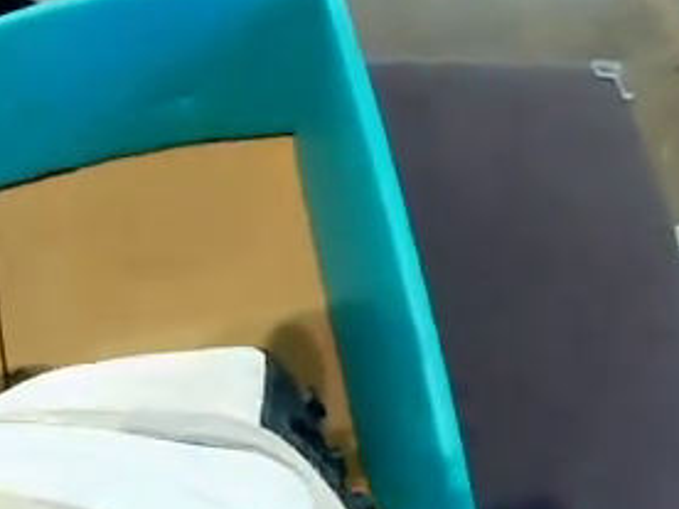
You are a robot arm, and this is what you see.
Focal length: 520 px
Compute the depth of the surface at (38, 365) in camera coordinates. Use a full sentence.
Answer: The z-distance from the camera to the surface at (38, 365) is 10.7 in.
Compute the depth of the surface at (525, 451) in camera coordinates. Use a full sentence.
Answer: The z-distance from the camera to the surface at (525, 451) is 12.5 in.
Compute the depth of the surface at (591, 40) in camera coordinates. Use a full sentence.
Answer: The z-distance from the camera to the surface at (591, 40) is 61.8 in.
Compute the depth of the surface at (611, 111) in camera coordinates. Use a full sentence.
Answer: The z-distance from the camera to the surface at (611, 111) is 16.3 in.
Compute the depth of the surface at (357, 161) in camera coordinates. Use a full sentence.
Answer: The z-distance from the camera to the surface at (357, 161) is 8.4 in.
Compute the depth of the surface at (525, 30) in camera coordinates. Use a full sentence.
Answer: The z-distance from the camera to the surface at (525, 30) is 59.3 in.
